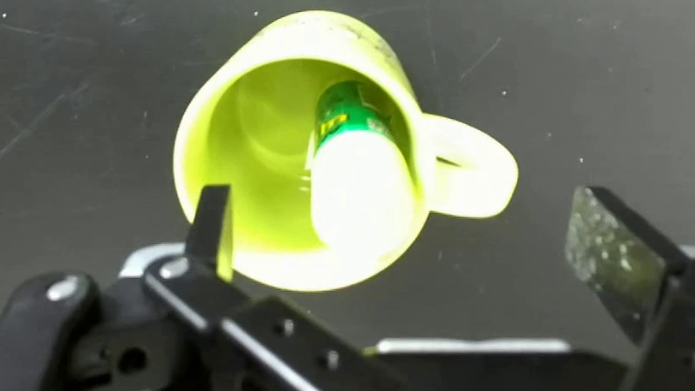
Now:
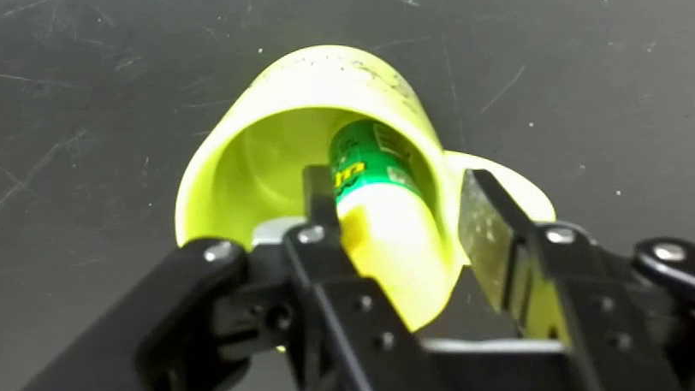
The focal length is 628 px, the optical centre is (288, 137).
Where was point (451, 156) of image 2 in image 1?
[430, 119]
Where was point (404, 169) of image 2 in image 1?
[382, 121]
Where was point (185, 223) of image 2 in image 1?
[183, 159]
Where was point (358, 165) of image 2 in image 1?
[341, 116]
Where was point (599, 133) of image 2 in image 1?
[567, 102]
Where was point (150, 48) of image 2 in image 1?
[152, 7]
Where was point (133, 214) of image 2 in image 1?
[131, 164]
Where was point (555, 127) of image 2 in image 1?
[526, 95]
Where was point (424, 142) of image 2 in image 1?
[402, 91]
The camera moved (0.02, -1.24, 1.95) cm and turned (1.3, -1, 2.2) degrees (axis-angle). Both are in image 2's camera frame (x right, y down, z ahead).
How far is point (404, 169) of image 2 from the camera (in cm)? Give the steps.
Match in image 1: (382, 121)
Lens distortion: small
With the camera's turn undone = (382, 121) rotated by (-1.3, 1, -2.2) degrees = (393, 131)
Shift in y = 131 - 169 = -38 px
Pixels from centre = 131 - 137 = -6 px
Depth = (focal length · move down - pixels from centre · move ahead) / shift = (628 · (-1.24) - (-6) · 1.95) / (-38) = (-778.72 - (-11.7)) / (-38) = -767.02 / (-38) = 20.2 cm
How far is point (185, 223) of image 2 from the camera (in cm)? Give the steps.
Match in image 1: (183, 159)
Lens distortion: small
With the camera's turn undone = (183, 159) rotated by (-1.3, 1, -2.2) degrees = (195, 177)
Shift in y = 177 - 223 = -46 px
Pixels from centre = 177 - 137 = 40 px
Depth = (focal length · move down - pixels from centre · move ahead) / shift = (628 · (-1.24) - 40 · 1.95) / (-46) = (-778.72 - 78) / (-46) = -856.72 / (-46) = 18.6 cm
